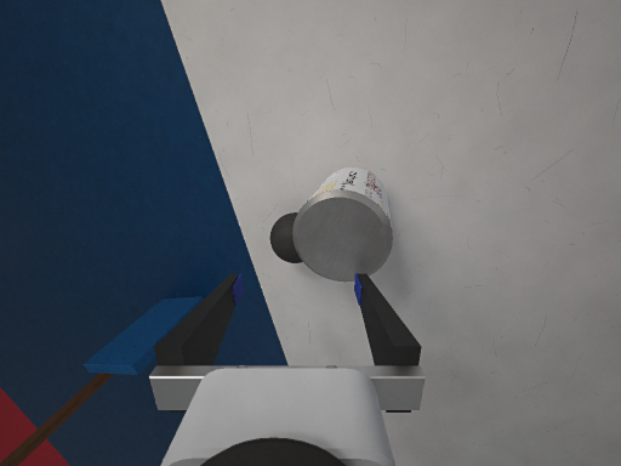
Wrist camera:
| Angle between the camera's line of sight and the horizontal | 63 deg |
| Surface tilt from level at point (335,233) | 0 deg |
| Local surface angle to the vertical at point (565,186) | 90 deg |
